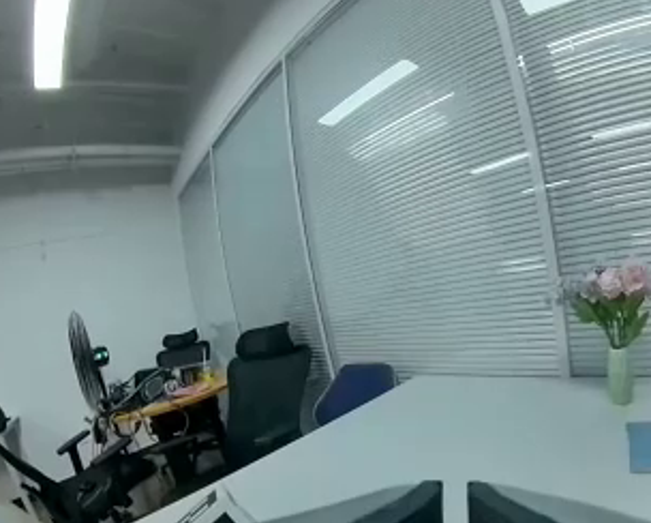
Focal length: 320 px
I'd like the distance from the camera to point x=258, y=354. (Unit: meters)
1.73 metres or so.

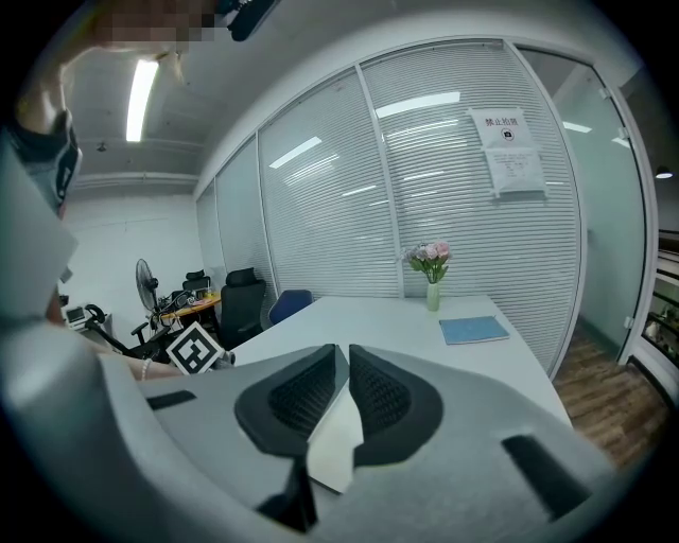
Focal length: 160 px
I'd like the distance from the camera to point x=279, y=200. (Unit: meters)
1.21 metres or so.

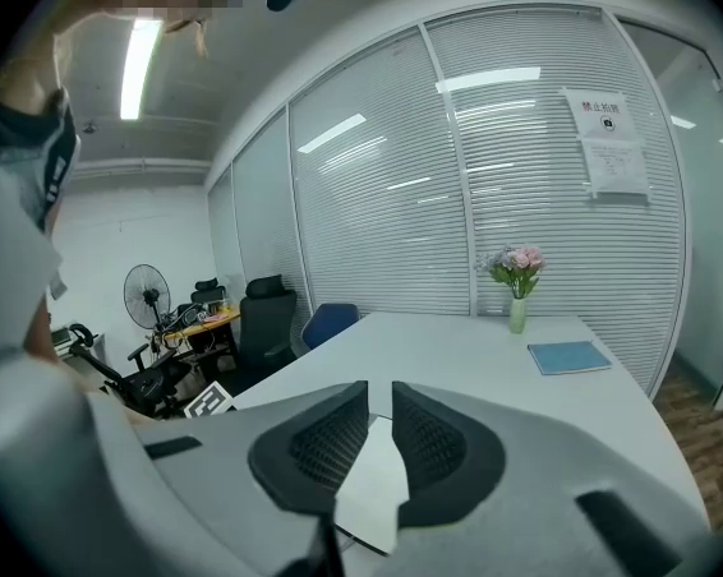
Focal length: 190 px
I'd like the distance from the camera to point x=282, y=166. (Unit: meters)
1.29 metres or so.

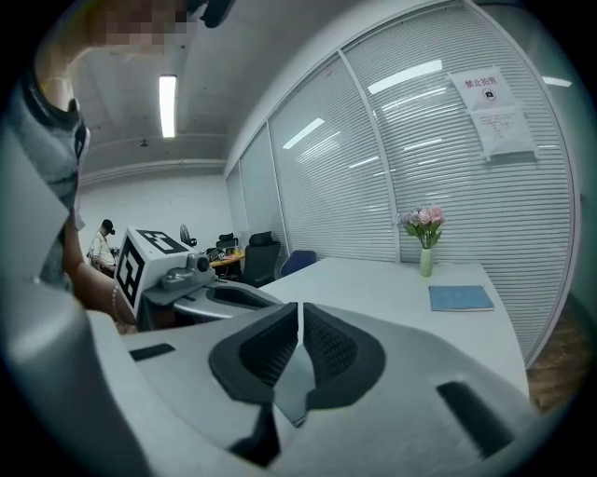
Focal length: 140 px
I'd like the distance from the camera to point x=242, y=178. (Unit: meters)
2.24 metres or so.

